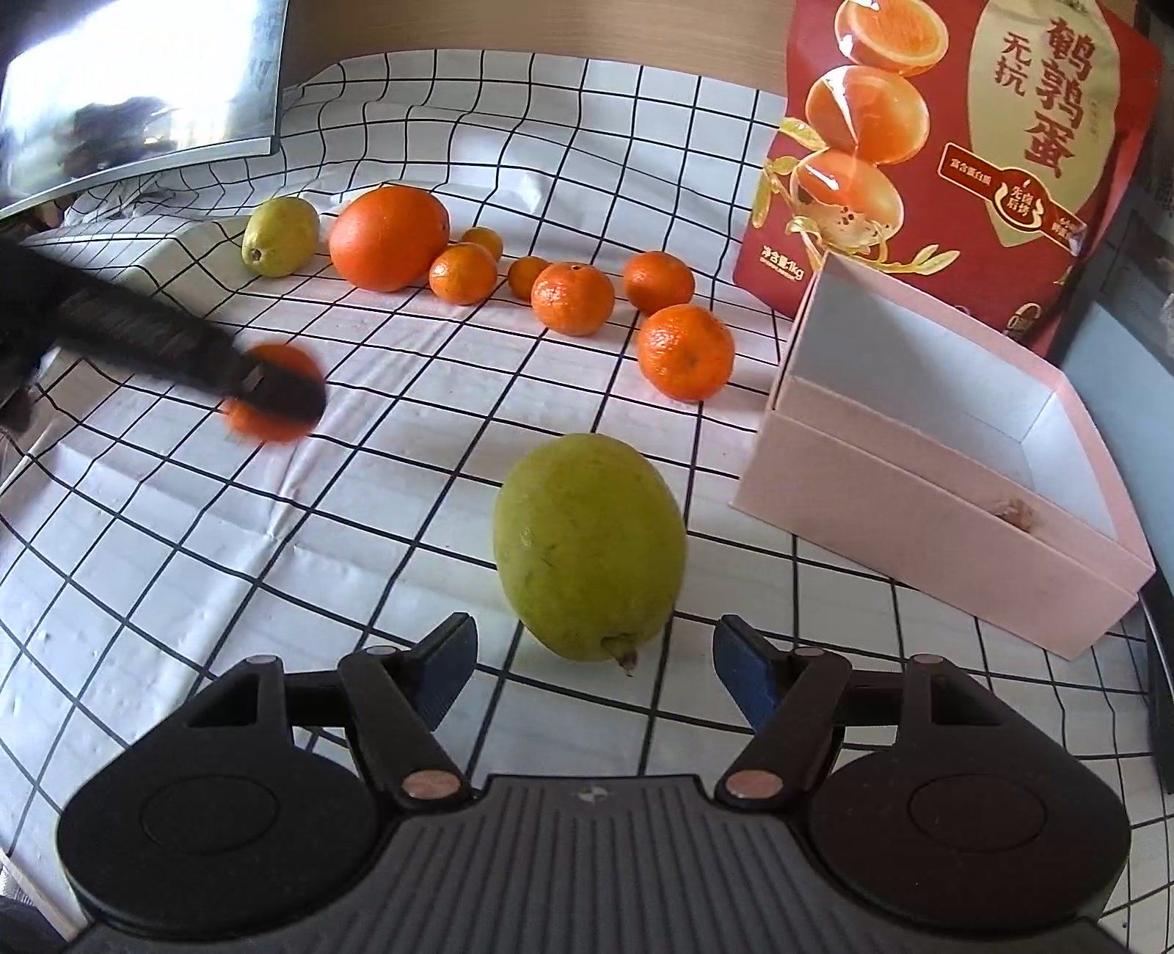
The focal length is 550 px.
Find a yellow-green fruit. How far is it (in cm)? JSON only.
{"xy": [588, 528], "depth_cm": 14.0}
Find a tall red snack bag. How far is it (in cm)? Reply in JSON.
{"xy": [960, 147], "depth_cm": 23.6}
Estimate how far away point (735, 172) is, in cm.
38.9
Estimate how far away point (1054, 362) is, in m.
0.315
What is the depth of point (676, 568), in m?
0.149
